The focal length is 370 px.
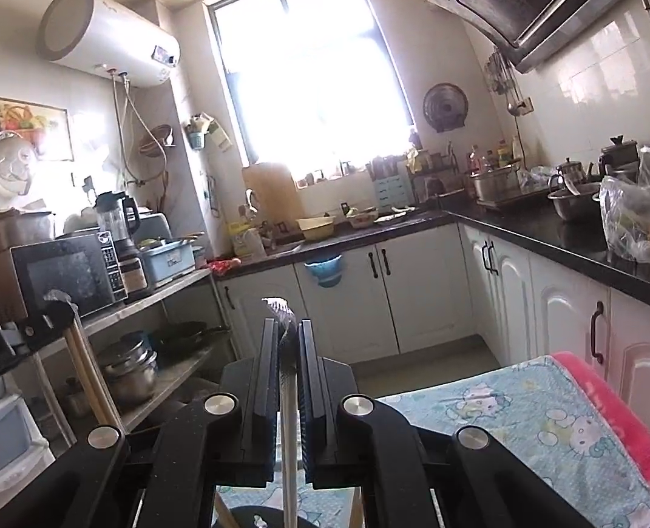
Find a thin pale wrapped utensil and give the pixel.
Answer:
(289, 455)

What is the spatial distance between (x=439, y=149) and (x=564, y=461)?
203.1cm

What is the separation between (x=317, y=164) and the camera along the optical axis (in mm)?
2340

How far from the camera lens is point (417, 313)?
1790 mm

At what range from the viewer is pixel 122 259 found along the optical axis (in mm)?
1260

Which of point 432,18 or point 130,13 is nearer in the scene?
point 130,13

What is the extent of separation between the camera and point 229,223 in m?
2.35

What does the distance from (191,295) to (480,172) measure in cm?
157.1

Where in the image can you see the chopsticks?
(90, 376)

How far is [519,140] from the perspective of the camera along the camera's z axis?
64.82 inches

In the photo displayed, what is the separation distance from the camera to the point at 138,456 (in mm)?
67

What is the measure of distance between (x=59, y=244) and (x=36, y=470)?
0.69 metres

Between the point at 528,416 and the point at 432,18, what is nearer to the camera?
the point at 528,416

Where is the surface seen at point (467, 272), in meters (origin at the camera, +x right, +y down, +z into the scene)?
(0.691, 0.049, 1.715)

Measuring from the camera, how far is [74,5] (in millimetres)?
1110

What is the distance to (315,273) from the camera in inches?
67.74

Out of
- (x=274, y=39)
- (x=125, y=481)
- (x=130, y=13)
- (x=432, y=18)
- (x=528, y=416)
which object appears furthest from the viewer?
(x=274, y=39)

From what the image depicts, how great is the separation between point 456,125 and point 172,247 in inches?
68.73

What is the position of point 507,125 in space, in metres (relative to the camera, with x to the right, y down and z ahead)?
(1.093, -0.787, 1.897)
